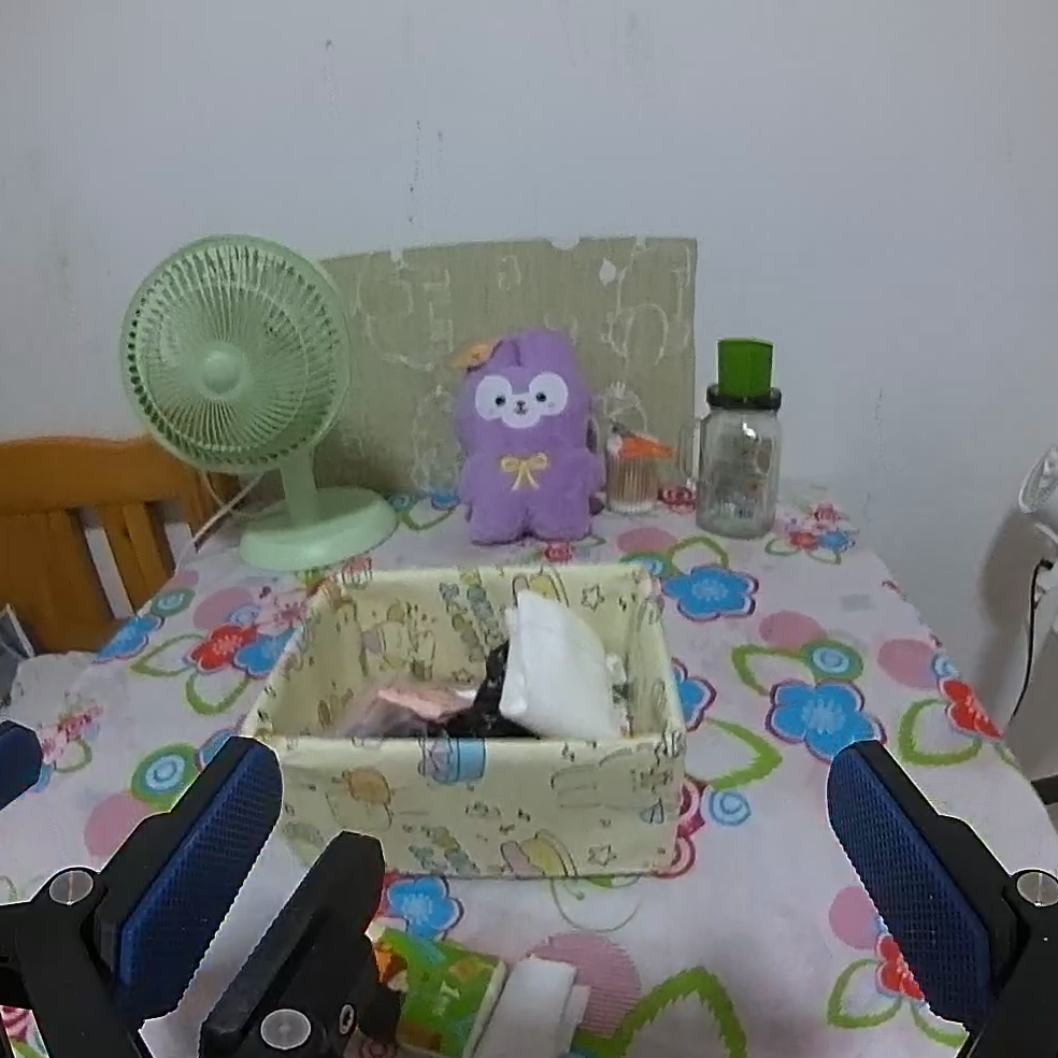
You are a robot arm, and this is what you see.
Measure the width of the purple plush toy from the image.
1. 0.025 m
2. 0.124 m
3. 0.073 m
4. 0.043 m
2
the pale yellow cartoon-print box vs the green packet, which is further away
1. the pale yellow cartoon-print box
2. the green packet
1
Give me the range from the camera to the purple plush toy.
1. 3.288 m
2. 1.879 m
3. 0.614 m
4. 1.074 m
3
